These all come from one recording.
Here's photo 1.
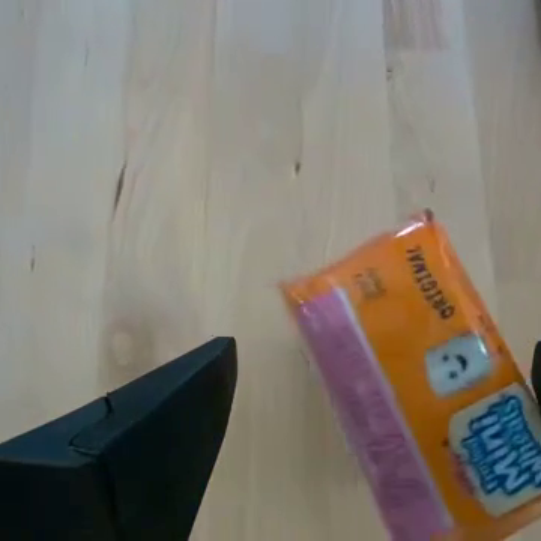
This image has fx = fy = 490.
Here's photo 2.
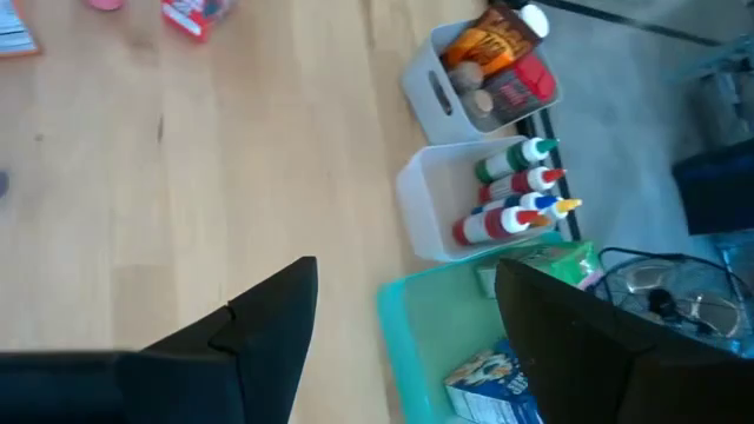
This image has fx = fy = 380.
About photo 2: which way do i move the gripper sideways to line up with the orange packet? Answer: Right
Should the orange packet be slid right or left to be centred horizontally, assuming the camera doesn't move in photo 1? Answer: Left
